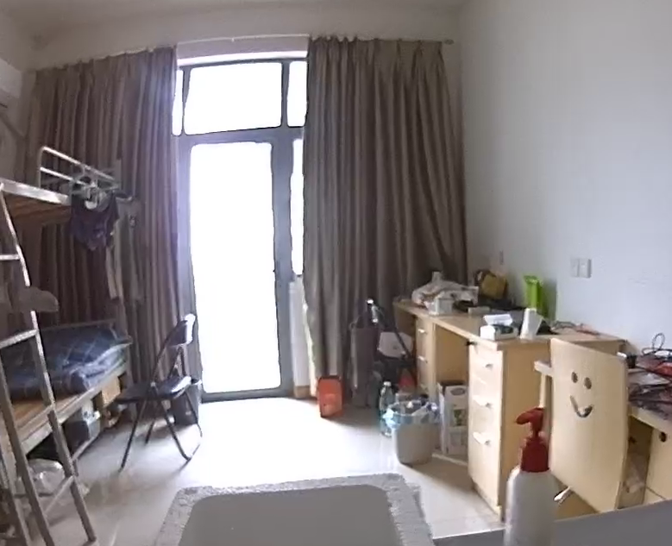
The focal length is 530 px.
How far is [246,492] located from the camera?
1.163ft

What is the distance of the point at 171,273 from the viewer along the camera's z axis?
367.5cm

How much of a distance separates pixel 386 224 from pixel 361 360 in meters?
1.060

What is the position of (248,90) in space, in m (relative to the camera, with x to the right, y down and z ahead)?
(-0.700, -1.439, 3.937)

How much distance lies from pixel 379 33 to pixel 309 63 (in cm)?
59.2

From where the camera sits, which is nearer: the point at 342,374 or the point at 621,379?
the point at 621,379

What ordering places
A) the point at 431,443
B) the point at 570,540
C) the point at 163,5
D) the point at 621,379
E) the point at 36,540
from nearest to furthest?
the point at 570,540, the point at 621,379, the point at 36,540, the point at 431,443, the point at 163,5

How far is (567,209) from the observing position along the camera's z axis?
94.59 inches

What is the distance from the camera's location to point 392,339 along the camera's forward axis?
3.267 meters

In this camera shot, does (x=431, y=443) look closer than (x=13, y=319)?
No

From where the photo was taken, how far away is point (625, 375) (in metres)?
1.031

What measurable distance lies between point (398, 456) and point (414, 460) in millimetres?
83

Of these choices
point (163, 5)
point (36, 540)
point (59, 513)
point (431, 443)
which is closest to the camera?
point (36, 540)

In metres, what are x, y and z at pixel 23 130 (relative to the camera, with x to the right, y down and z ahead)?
(-2.454, -1.257, 3.572)

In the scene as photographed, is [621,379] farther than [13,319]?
No

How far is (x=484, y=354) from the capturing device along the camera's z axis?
6.562 feet

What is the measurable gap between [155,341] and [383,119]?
2.267 meters

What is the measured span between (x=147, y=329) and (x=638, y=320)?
309.3 cm

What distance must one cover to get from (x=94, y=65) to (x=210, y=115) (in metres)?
1.054

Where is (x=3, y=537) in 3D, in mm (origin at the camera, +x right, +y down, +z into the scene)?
(-1420, 940, 1664)

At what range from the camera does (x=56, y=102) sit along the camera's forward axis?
141.70 inches

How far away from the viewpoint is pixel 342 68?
3819 millimetres

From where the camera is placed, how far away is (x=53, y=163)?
8.449 feet
